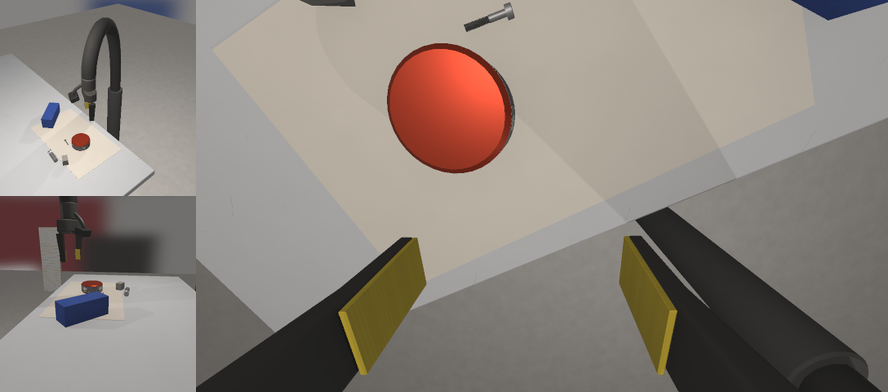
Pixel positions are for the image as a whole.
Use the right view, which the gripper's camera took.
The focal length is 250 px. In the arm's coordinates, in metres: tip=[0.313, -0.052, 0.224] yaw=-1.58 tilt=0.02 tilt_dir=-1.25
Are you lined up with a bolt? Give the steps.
Bolt: at (491, 18)
Spot straight below the gripper: (532, 179)
Offset right in the image: about -0.024 m
Offset up in the image: about 0.118 m
Image right, in the arm's axes = (cos(yaw), sin(yaw)) = (cos(-1.58), sin(-1.58)) = (-0.009, -1.000)
Image up, in the arm's axes = (-sin(yaw), cos(yaw)) = (1.000, -0.009)
Move = offset right * image right + offset up * image up = -0.024 * (-0.009, -1.000) + 0.118 * (1.000, -0.009) = (0.118, 0.023) m
Target = tip + move = (0.313, -0.052) + (0.118, 0.023) = (0.431, -0.029) m
Distance to move = sqrt(0.118^2 + 0.023^2) = 0.120 m
Lined up (within 0.02 m)? 0.120 >= 0.02, so no
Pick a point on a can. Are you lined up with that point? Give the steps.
Can: at (450, 108)
Spot straight below the gripper: (532, 179)
Offset right in the image: about -0.052 m
Offset up in the image: about 0.060 m
Image right, in the arm's axes = (cos(yaw), sin(yaw)) = (cos(-1.58), sin(-1.58)) = (-0.009, -1.000)
Image up, in the arm's axes = (-sin(yaw), cos(yaw)) = (1.000, -0.009)
Move = offset right * image right + offset up * image up = -0.052 * (-0.009, -1.000) + 0.060 * (1.000, -0.009) = (0.060, 0.051) m
Target = tip + move = (0.313, -0.052) + (0.060, 0.051) = (0.373, -0.001) m
Distance to move = sqrt(0.060^2 + 0.051^2) = 0.079 m
Lined up (within 0.02 m)? 0.079 >= 0.02, so no
